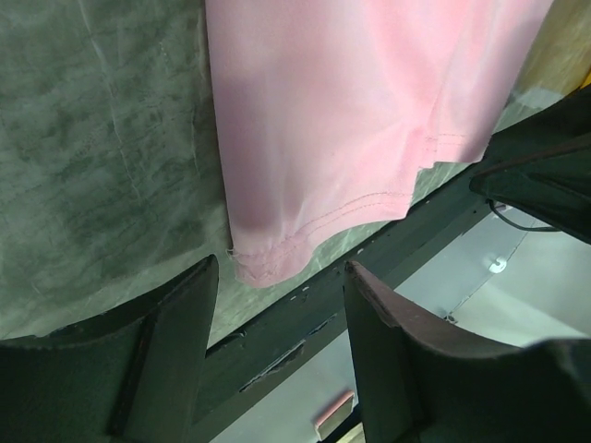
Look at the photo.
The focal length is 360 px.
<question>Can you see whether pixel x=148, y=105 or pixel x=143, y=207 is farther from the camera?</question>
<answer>Pixel x=143, y=207.</answer>
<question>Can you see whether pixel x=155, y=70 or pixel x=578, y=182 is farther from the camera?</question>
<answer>Pixel x=578, y=182.</answer>
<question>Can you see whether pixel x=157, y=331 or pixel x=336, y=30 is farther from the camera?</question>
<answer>Pixel x=336, y=30.</answer>
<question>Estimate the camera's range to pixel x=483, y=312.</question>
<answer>The depth is 1.135 m.</answer>
